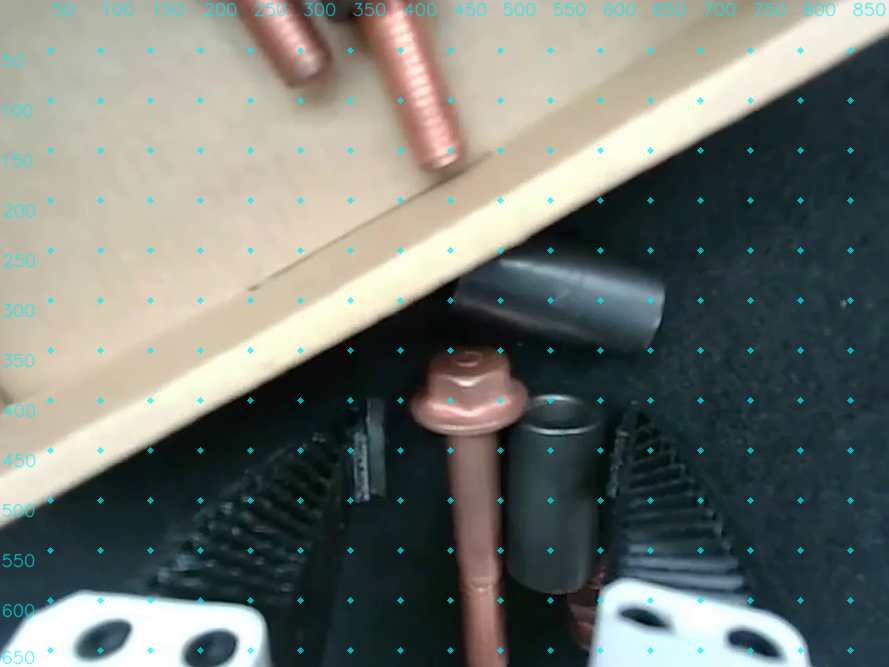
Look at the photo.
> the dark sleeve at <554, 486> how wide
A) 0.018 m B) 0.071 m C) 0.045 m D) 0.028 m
A)
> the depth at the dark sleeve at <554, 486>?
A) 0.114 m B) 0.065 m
A)
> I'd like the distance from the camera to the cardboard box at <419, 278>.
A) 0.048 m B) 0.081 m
B)
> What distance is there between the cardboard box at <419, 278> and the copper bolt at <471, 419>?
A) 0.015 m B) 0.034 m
B)
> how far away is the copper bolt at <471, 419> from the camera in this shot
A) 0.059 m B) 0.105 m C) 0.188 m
B)
